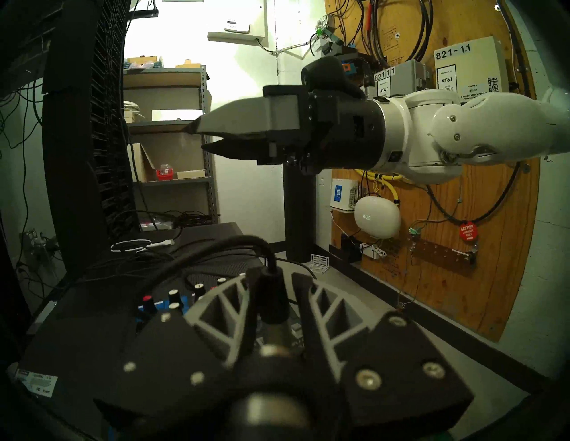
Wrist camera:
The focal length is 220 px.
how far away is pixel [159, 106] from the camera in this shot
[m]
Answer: Its depth is about 1.462 m.
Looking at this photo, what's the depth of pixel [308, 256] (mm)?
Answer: 1973 mm.
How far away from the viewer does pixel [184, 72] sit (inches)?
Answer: 50.0 in or so.
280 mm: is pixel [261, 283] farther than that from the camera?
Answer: No
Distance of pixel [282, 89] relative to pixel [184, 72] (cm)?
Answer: Just about 155.7 cm.
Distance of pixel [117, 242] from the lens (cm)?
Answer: Depth: 49.0 cm.
